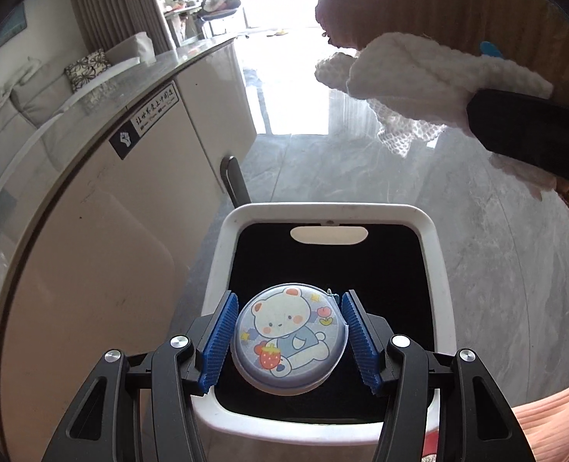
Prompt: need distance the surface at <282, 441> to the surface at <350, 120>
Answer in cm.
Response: 92.1

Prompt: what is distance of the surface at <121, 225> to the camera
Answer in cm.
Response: 19.9

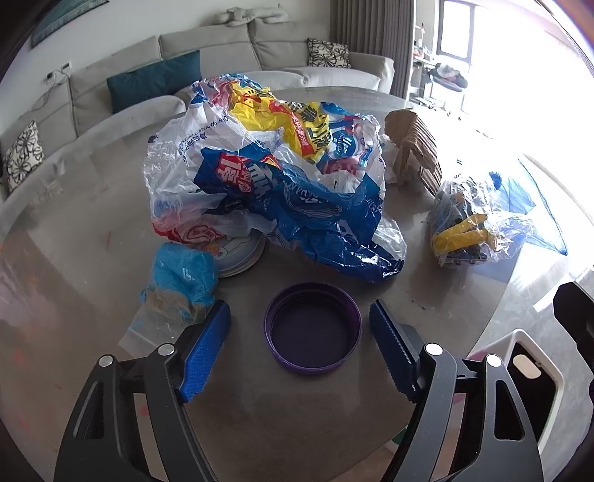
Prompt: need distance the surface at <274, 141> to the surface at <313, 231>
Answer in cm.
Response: 5.1

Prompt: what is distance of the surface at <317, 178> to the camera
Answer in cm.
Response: 11.3

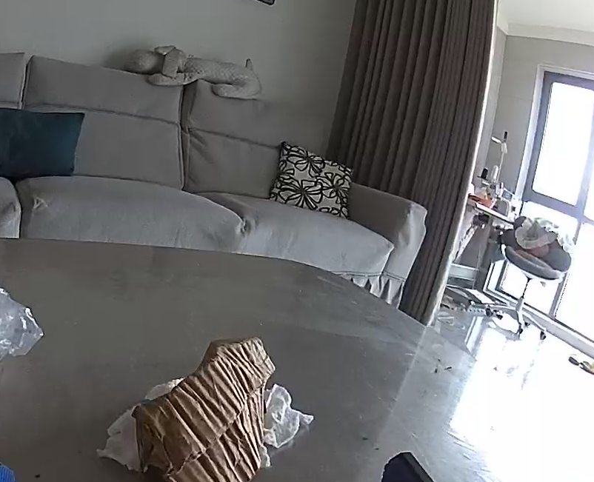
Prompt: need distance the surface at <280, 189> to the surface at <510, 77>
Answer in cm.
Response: 298.5

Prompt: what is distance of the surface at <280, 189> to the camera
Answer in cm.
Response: 216.7

